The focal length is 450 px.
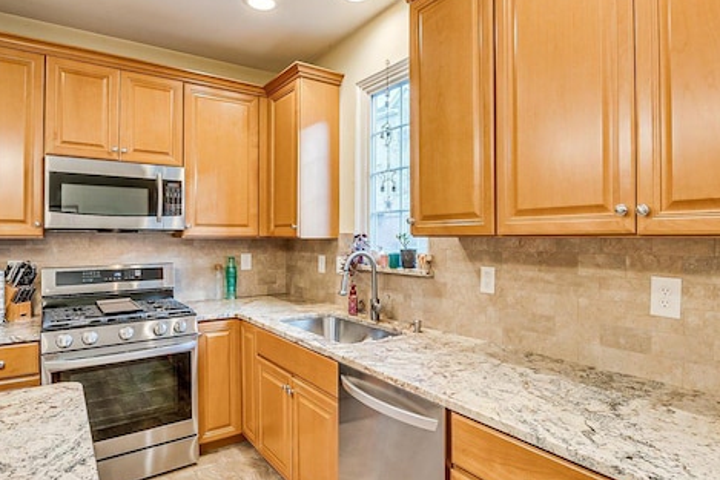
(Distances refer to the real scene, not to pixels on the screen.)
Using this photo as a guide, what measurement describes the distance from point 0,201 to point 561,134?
8.92 feet

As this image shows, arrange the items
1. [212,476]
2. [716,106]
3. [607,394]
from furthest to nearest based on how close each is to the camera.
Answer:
[212,476] > [607,394] > [716,106]

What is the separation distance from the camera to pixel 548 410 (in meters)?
1.23

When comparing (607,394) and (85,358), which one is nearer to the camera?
(607,394)

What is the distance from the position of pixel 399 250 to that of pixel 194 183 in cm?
145

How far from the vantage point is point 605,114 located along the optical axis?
127 cm

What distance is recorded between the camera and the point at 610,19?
4.11 ft

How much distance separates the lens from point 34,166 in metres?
2.49

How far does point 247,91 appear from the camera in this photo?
317 cm

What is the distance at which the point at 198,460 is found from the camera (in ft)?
8.76

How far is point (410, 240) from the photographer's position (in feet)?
8.12

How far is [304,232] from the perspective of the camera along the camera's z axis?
290cm

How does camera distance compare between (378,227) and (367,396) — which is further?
(378,227)

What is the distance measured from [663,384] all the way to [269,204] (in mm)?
2521

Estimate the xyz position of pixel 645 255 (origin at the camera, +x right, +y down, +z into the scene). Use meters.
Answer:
(0.93, 0.05, 1.47)

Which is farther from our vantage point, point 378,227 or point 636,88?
point 378,227

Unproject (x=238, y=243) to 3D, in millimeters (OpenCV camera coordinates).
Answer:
(-924, 22, 3472)

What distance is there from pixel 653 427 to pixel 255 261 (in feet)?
9.45

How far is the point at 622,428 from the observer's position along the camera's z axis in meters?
1.11

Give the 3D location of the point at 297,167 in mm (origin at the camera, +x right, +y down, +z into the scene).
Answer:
(-404, -465, 2917)

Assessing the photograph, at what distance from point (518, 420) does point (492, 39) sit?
49.2 inches

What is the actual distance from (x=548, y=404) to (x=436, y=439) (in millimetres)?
352

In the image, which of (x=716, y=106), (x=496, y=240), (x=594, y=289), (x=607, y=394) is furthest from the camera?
(x=496, y=240)
